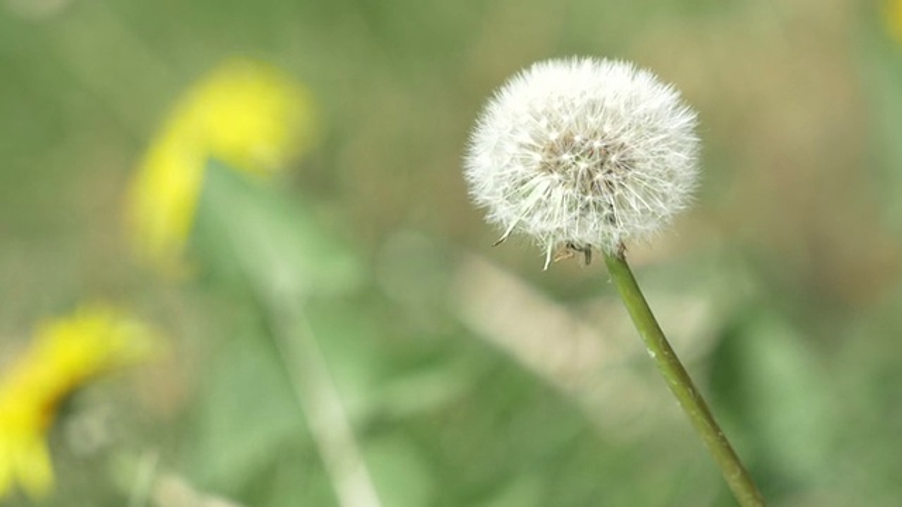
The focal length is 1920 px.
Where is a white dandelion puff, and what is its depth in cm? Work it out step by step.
Location: (582, 154)
Opposite edges: (467, 165), (698, 145)
Size in pixels = √((698 - 467)² + (165 - 145)²) = 232 px
Physical size ≈ 4.4 cm
Depth = focal length · physical size / size in pixels = 1920 · 4.4 / 232 = 36.4 cm
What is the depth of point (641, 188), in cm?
36.4
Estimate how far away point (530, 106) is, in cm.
36.8
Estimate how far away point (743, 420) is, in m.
0.534
